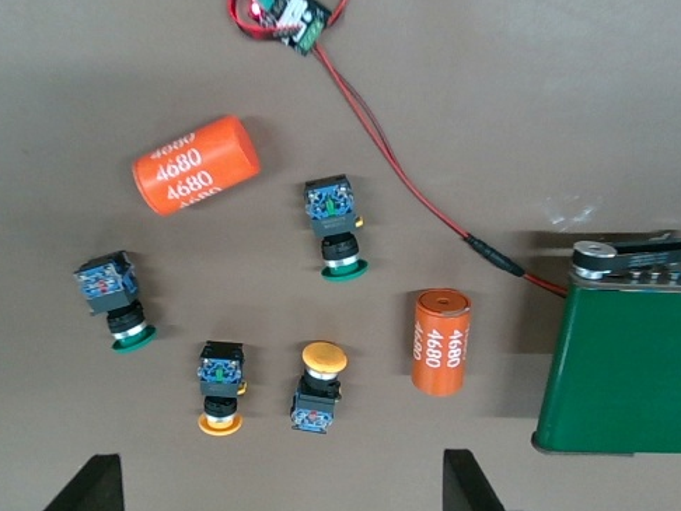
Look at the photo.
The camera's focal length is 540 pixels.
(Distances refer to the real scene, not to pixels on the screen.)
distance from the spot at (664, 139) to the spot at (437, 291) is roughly 210 mm
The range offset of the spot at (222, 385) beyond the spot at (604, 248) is 68 mm.
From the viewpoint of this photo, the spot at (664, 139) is 426 mm away.
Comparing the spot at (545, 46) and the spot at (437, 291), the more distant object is the spot at (437, 291).
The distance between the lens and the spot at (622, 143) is 425 mm.
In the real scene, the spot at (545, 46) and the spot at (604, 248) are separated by 152 mm, point to point.
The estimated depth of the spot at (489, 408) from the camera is 521 mm.
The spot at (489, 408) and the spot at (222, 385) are 253 mm apart.
